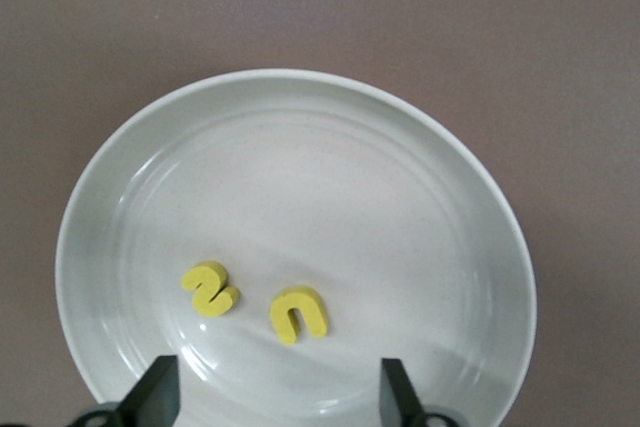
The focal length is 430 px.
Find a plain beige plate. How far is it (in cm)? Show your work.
Position in the image: (398, 184)
Endpoints: (56, 276), (533, 276)
Span in the image = 533 - 56 = 477 px
Real span ~ 19.4 cm
Distance = focal length * real span / span in the image = 430 * 19.4 / 477 = 17.5 cm
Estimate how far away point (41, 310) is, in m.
0.225
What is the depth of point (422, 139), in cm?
15.8
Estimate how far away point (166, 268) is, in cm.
19.9
